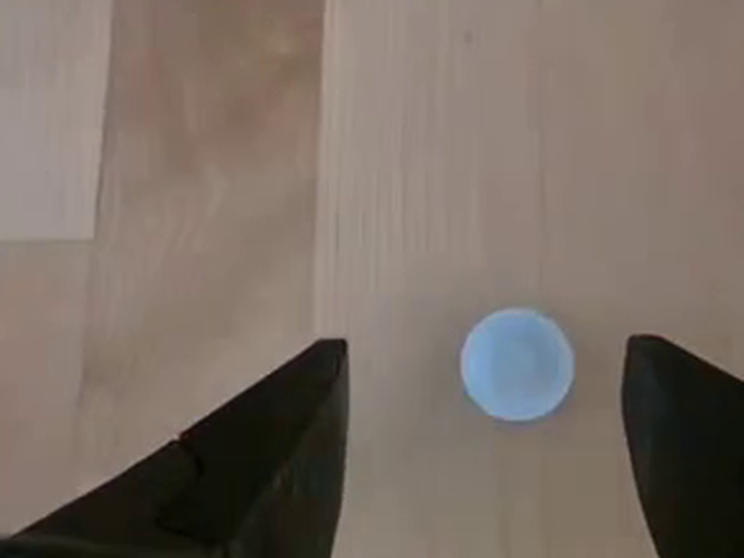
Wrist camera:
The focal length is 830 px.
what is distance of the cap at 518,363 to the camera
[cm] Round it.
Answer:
about 13 centimetres
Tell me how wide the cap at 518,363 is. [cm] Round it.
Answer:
about 2 centimetres
